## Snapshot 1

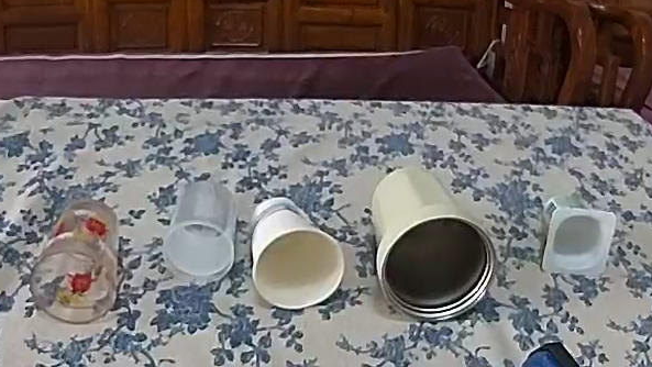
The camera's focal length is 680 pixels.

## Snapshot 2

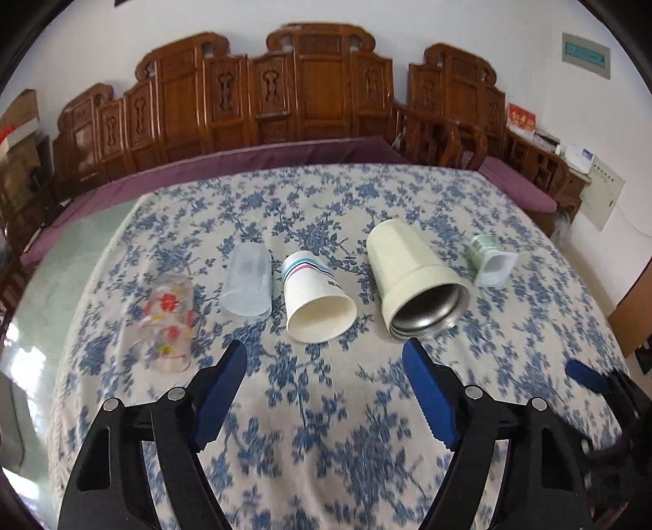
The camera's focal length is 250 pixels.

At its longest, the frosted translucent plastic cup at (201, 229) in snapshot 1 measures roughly 8.8 centimeters.
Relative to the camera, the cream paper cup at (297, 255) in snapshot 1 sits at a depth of 52.5 centimeters.
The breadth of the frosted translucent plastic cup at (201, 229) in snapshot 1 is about 5.5 centimeters.
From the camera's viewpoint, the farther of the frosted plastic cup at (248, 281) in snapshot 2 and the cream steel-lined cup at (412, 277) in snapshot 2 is the frosted plastic cup.
